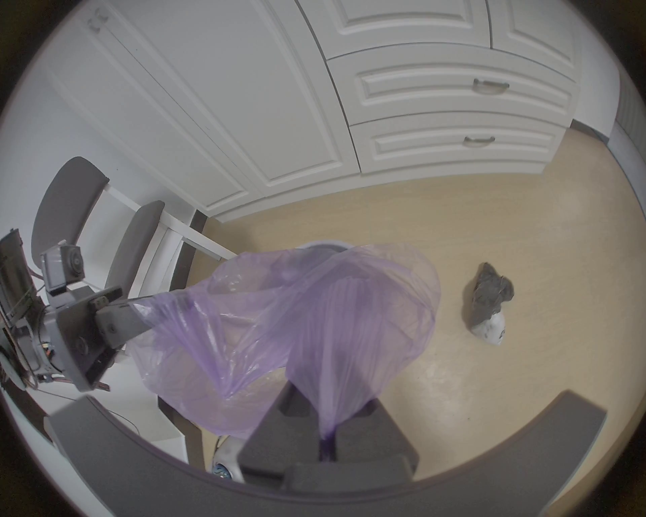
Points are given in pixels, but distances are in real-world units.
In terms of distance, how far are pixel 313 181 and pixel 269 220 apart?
274mm

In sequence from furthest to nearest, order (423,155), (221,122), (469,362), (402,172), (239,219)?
(239,219) > (402,172) > (423,155) > (221,122) > (469,362)

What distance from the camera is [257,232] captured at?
0.761 m

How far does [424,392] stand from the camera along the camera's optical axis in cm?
32.9

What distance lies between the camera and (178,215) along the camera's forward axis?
82.0 centimetres

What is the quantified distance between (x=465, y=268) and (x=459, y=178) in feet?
1.154

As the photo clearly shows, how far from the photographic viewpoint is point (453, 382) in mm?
311

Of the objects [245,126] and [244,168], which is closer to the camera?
[245,126]

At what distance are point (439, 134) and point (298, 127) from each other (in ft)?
1.334

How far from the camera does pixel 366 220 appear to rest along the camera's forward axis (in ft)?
1.904

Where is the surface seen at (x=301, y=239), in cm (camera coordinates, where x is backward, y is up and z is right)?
(-64.8, 7.2, -7.8)

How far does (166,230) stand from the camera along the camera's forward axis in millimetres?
297

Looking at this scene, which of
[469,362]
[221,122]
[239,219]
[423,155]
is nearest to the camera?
[469,362]

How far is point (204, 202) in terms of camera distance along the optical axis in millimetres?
716

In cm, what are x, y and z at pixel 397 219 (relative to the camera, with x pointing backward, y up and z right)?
(-53.9, 13.0, 24.5)

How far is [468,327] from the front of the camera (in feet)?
1.139

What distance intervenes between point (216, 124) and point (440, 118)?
0.630 metres

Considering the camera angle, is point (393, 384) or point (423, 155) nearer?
point (393, 384)

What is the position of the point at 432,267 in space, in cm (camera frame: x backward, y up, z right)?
(-43.5, -2.2, 30.5)

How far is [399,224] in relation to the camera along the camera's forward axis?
529 millimetres

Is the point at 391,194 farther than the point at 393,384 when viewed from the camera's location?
Yes

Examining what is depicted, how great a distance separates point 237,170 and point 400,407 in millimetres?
889

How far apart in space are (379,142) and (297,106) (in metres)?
0.251
